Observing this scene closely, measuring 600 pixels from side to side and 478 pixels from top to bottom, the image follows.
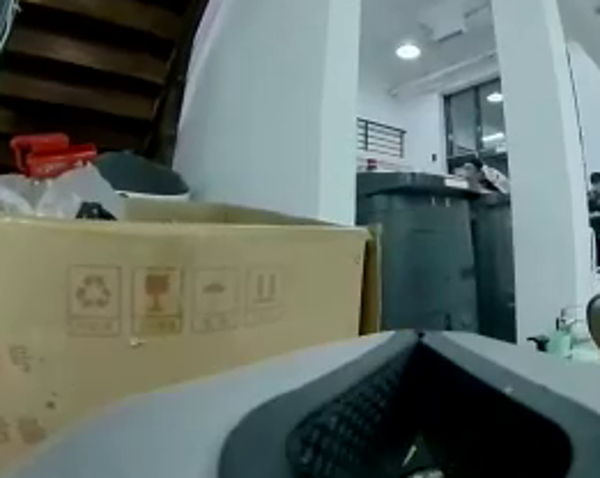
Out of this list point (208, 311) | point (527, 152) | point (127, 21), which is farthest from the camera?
point (127, 21)

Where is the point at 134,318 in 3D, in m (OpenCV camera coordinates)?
(-0.163, 0.079, 0.352)

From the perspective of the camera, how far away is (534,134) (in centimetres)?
103.1

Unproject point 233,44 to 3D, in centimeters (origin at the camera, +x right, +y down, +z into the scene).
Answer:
(-31.8, -79.1, 135.4)

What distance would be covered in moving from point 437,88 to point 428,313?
22.226 ft

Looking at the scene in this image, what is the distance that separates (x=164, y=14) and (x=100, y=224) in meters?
1.701

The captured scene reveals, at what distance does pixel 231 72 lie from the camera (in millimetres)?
1329

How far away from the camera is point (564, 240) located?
0.966m

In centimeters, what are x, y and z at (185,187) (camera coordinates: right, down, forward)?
(-43.3, -18.2, 133.1)

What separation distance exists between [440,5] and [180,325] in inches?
243.19

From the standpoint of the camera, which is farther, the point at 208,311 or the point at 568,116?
the point at 568,116

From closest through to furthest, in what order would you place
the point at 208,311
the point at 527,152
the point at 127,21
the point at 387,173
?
the point at 208,311
the point at 387,173
the point at 527,152
the point at 127,21

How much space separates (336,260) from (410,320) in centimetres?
59.4

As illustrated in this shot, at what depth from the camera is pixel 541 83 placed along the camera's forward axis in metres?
0.980

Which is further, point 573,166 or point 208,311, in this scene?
point 573,166

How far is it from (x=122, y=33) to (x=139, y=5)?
198 millimetres

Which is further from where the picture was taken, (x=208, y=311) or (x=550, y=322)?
(x=550, y=322)

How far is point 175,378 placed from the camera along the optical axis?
38.0cm

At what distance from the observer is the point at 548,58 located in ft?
3.090

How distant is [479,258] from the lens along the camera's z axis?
4.386 ft

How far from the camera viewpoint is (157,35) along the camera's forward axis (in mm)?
1576

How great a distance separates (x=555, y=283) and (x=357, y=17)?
3.554 ft

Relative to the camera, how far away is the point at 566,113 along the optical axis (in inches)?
37.44
